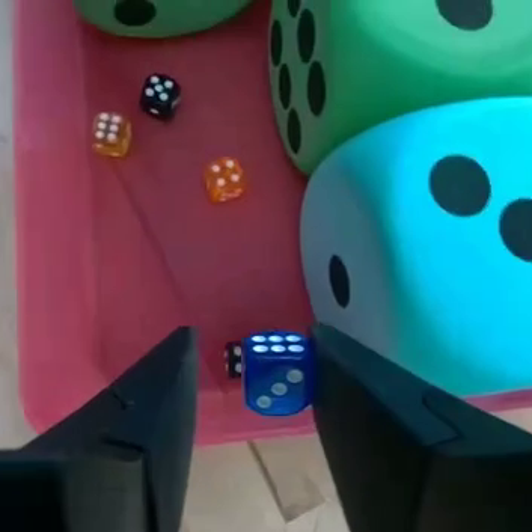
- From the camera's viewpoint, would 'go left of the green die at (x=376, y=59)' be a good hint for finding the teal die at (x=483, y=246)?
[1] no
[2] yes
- [1] no
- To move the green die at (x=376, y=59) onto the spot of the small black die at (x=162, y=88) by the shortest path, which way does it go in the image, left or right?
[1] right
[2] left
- [2] left
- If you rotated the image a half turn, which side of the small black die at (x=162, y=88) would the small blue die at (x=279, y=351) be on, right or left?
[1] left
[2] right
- [1] left
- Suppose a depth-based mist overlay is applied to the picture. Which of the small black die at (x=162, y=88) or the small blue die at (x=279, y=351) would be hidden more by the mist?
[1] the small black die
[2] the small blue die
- [1] the small black die
